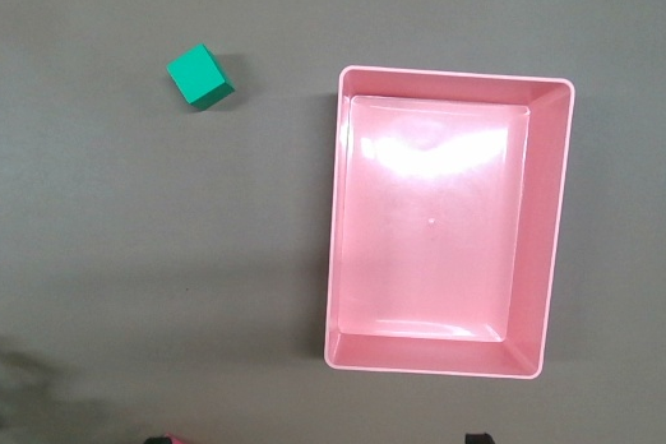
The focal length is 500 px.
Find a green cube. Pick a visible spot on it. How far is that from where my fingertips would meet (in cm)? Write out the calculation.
Where the fingertips would meet: at (320, 442), depth: about 16.4 cm
Green cube: at (198, 74), depth: about 54.6 cm
Forward = object depth - fingertip depth = 54.6 - 16.4 = 38.2 cm
Right of the fingertips: about -16.0 cm
Down from the fingertips: about -26.8 cm
Distance = sqrt(forward^2 + right^2 + down^2) = sqrt(38.2^2 + (-16.0)^2 + (-26.8)^2) = 49.3 cm
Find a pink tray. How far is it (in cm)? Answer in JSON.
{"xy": [449, 158], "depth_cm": 60.8}
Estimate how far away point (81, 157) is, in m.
0.61
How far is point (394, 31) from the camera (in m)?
0.58
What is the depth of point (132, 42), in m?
0.59
